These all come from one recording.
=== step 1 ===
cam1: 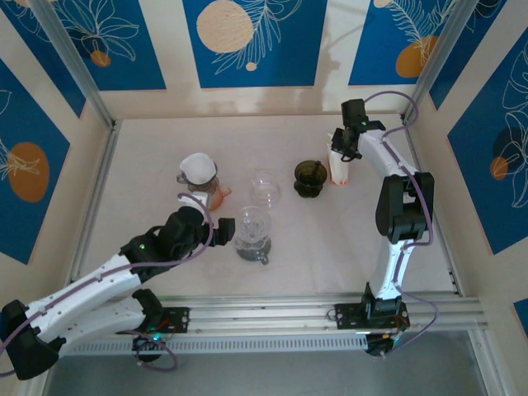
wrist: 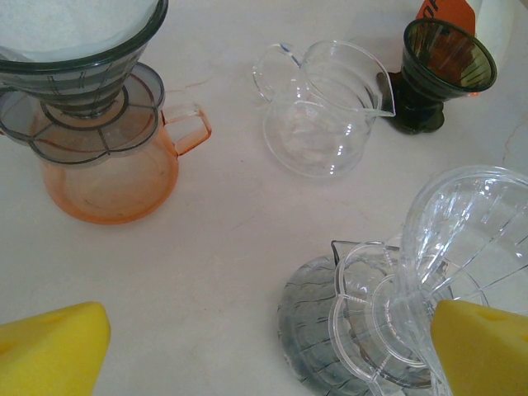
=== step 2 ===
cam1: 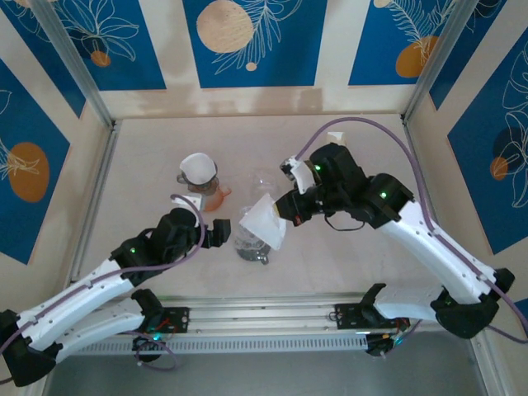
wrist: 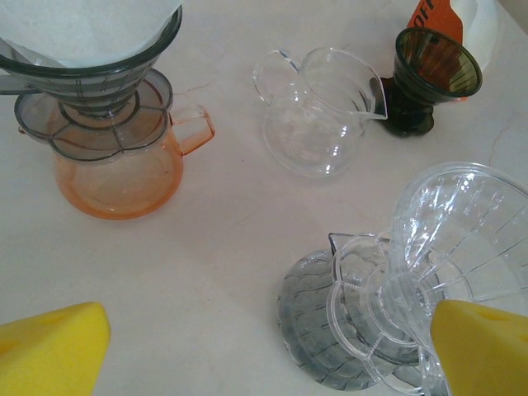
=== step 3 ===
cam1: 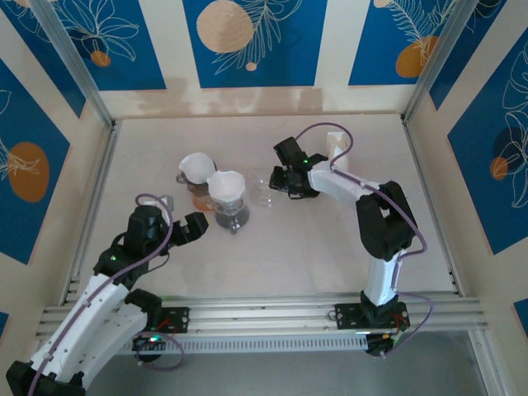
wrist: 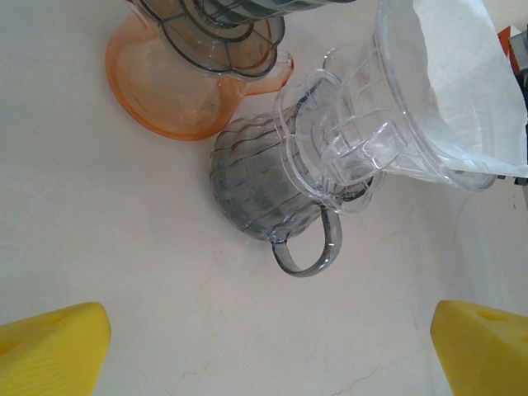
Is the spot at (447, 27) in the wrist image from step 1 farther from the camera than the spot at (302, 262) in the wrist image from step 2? Yes.
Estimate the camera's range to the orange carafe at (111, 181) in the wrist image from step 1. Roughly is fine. 0.28 m.
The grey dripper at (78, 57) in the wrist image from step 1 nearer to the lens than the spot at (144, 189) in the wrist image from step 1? Yes.
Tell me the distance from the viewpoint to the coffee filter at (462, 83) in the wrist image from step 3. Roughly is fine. 0.15 m.
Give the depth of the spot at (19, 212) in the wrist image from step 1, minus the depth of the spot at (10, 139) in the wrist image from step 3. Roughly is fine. 0.06 m.
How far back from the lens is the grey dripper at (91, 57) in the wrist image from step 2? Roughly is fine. 0.14 m.
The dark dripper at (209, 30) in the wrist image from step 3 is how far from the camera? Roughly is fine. 0.18 m.
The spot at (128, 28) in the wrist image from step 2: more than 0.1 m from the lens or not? Yes.
